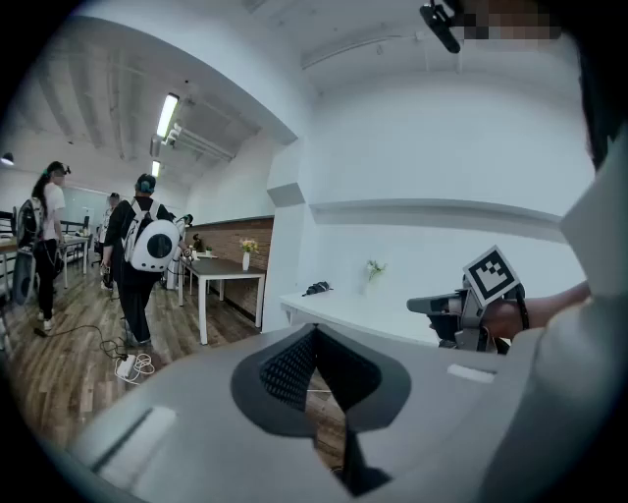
> Depth estimate for the spot at [262, 314], please.
1.74 meters
> whats closer to the camera the spot at [403, 309] or the spot at [215, 153]
The spot at [403, 309]
> How far back is the spot at [314, 203] relative to the spot at [378, 290], as seen by the camera?
0.23 meters
> Nearer to camera: the spot at [417, 214], or the spot at [180, 294]?
The spot at [417, 214]
> Checking: how far is the spot at [403, 309] from the spot at [417, 214]?
0.70 meters
> how far is it the spot at [314, 203] to the spot at [215, 153]
2.87 meters
> What's the as-the-crow-flies distance from the spot at [180, 294] to the spot at [262, 314]?
1.37 meters
